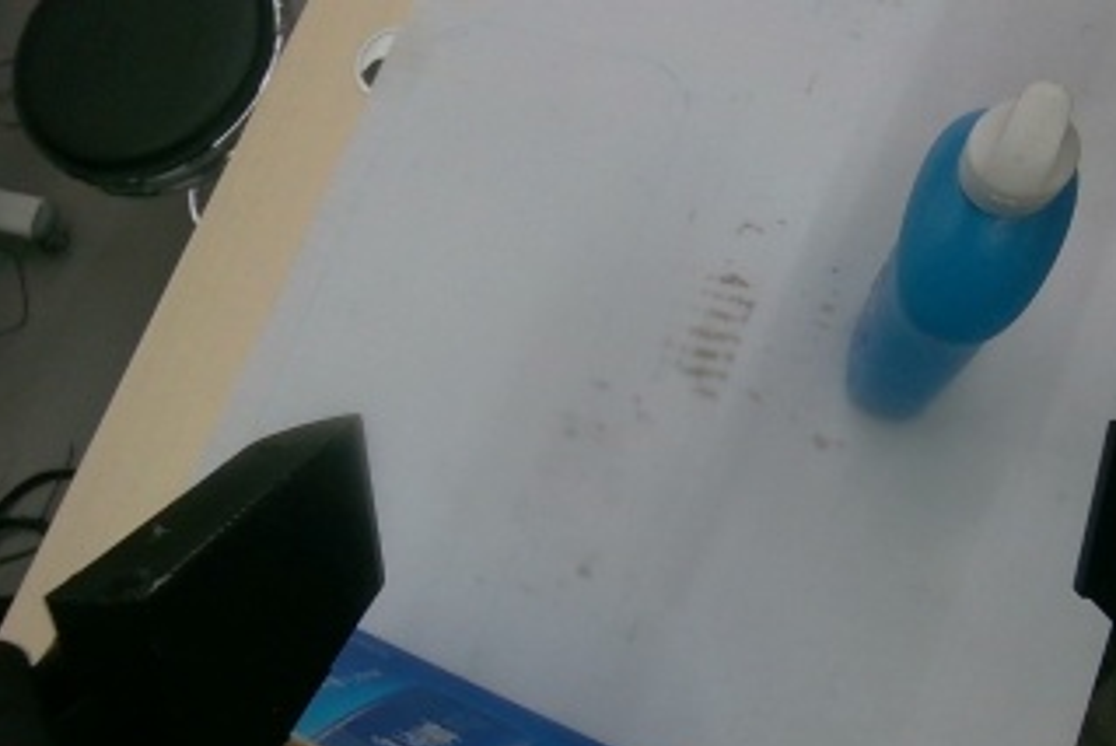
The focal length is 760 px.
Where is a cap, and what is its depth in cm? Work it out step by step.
Pixel: (1019, 162)
Edges: (985, 112), (1059, 187)
Size in pixels = sqrt((1059 - 985)**2 + (187 - 112)**2) = 105 px
Actual size ~ 3.2 cm
Distance = focal length * actual size / size in pixels = 760 * 3.2 / 105 = 23.2 cm
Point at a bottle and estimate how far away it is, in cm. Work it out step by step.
Pixel: (991, 201)
Edges: (904, 225), (1040, 280)
Size in pixels = sqrt((1040 - 904)**2 + (280 - 225)**2) = 147 px
Actual size ~ 4.8 cm
Distance = focal length * actual size / size in pixels = 760 * 4.8 / 147 = 24.8 cm
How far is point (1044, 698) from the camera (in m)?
0.37
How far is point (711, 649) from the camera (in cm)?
39.5
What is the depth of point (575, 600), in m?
0.41
